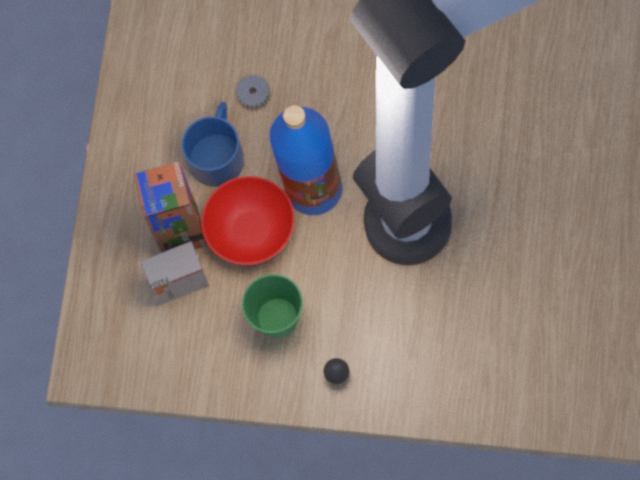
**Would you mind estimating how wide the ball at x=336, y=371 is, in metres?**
0.04 m.

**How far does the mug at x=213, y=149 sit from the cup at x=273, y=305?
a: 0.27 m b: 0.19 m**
a: 0.27 m

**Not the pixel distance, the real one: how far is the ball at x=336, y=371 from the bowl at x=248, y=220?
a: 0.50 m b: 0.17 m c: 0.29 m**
c: 0.29 m

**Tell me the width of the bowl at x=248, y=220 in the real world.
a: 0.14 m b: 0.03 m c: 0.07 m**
a: 0.14 m

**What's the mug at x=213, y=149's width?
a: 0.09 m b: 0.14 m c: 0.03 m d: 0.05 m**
a: 0.09 m

